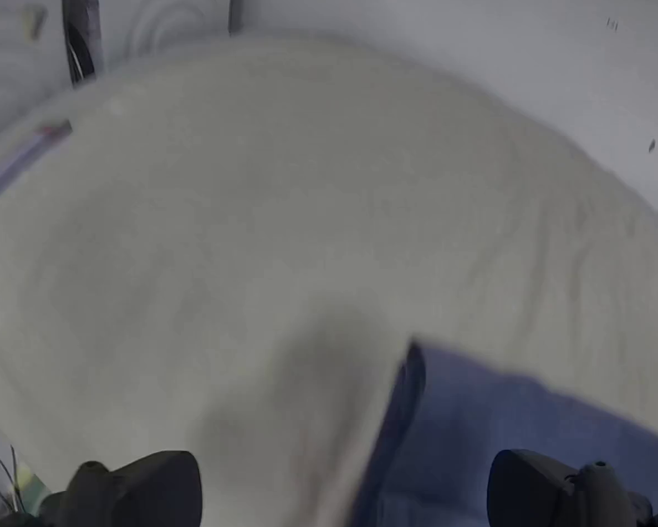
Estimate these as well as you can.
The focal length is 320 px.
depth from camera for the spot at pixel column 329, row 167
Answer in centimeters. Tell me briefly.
31.2 cm.

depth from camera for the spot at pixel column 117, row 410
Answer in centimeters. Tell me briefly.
14.0 cm.

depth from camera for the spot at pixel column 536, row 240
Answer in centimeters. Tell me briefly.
29.9 cm.

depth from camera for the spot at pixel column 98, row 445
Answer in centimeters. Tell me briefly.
12.4 cm.

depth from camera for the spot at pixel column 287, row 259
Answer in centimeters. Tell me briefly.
22.7 cm.

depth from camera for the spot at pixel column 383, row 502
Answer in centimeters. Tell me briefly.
12.8 cm.

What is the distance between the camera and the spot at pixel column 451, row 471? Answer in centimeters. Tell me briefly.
Roughly 14.0 cm from the viewpoint.

